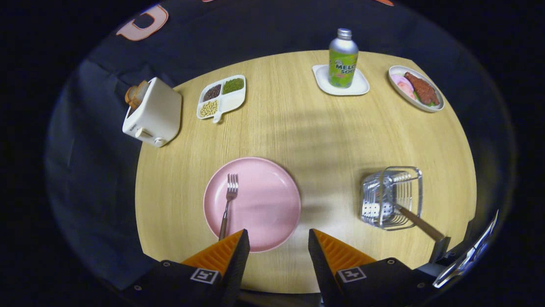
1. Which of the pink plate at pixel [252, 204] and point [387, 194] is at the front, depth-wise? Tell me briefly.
That would be point [387, 194].
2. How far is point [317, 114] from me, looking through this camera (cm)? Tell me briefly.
Maybe 34.5 cm.
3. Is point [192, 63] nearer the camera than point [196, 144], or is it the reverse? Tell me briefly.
Going with point [196, 144].
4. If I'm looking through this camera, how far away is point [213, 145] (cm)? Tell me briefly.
About 39.6 cm.
